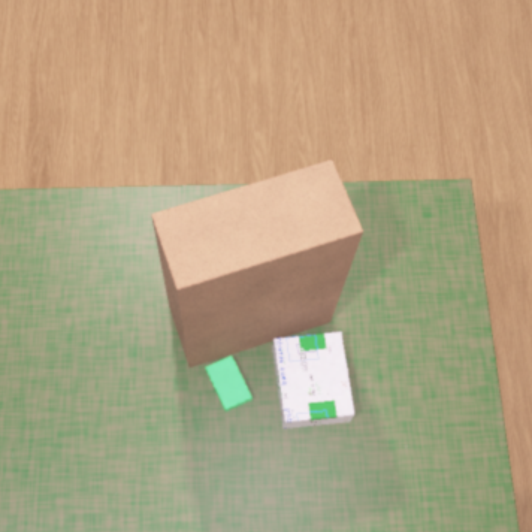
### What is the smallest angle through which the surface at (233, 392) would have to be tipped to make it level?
roughly 0 deg

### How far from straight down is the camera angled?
roughly 24 deg

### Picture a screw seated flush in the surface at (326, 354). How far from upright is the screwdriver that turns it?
roughly 0 deg

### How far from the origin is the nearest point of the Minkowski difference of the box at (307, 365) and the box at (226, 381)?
roughly 0.029 m

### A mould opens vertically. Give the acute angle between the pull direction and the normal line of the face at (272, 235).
roughly 0 deg

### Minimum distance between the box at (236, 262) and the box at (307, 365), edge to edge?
roughly 0.008 m

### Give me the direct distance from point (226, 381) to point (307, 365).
roughly 0.088 m

